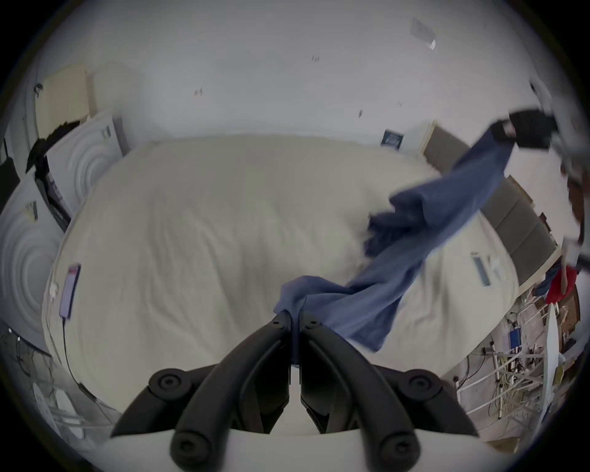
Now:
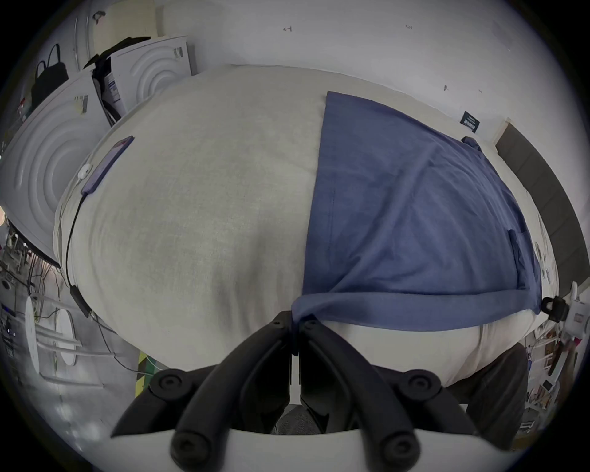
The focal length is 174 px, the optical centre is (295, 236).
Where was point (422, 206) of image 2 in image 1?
hidden
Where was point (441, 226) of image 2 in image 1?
hidden
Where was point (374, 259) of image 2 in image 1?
hidden
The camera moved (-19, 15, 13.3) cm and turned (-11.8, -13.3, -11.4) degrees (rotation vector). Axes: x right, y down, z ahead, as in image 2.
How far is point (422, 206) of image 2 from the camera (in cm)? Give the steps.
Same point in image 1: hidden, so can't triangulate
Depth by eye ≈ 19.4 cm
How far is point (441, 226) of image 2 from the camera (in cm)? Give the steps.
Same point in image 1: hidden, so can't triangulate
Depth by eye ≈ 18.5 cm
